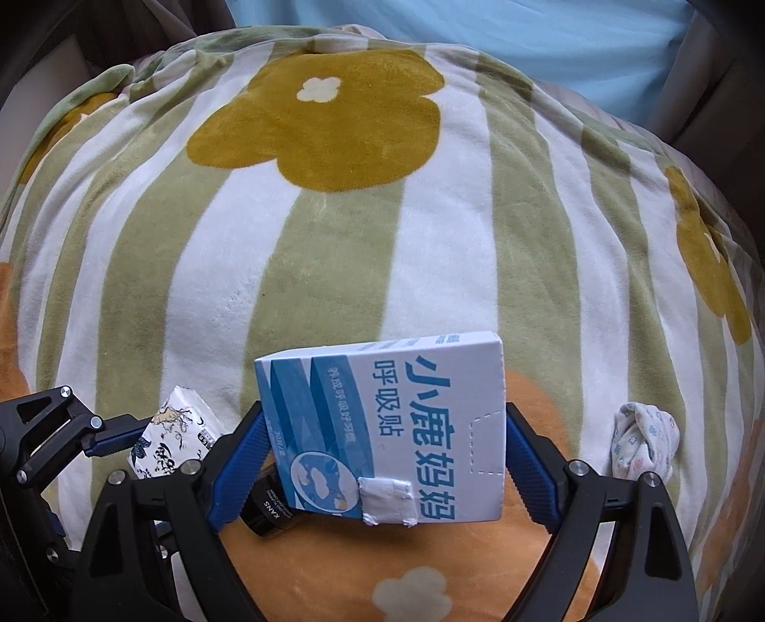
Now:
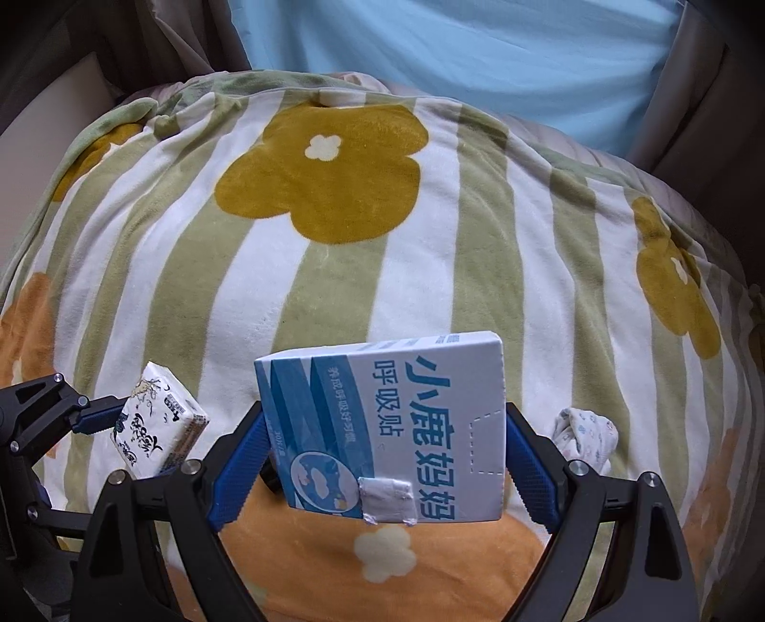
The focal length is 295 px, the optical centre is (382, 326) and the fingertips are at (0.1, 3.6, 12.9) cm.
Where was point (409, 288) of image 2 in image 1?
[437, 246]
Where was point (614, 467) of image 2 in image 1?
[669, 471]
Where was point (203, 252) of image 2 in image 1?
[166, 212]
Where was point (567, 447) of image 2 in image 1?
[638, 452]
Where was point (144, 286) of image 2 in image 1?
[98, 262]
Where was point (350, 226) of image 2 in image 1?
[355, 170]
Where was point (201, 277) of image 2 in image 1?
[160, 243]
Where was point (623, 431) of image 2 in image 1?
[680, 427]
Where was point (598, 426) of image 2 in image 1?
[664, 424]
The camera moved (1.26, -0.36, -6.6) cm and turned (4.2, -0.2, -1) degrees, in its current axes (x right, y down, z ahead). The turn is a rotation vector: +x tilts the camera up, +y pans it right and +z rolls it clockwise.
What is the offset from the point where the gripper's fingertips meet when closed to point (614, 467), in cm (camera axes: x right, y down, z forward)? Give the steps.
Match in image 1: (669, 471)
Lens distortion: too large to triangulate
Depth by eye: about 17.8 cm
Right of the camera: about 20.7 cm
Down from the camera: about 12.6 cm
Offset = (right, down, depth) - fingertips = (20.7, 12.6, 17.8) - (0.1, 3.6, 12.9) = (20.6, 9.0, 4.9) cm
Would closing now pinch that exact spot? no
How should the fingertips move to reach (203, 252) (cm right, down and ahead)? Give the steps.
Match in image 1: (166, 212)
Lens distortion: too large to triangulate
Depth by eye: about 22.6 cm
Right of the camera: about -16.3 cm
Down from the camera: about -6.7 cm
Offset = (right, down, depth) - fingertips = (-16.3, -6.7, 22.6) - (0.1, 3.6, 12.9) = (-16.4, -10.3, 9.7) cm
Would closing now pinch that exact spot? no
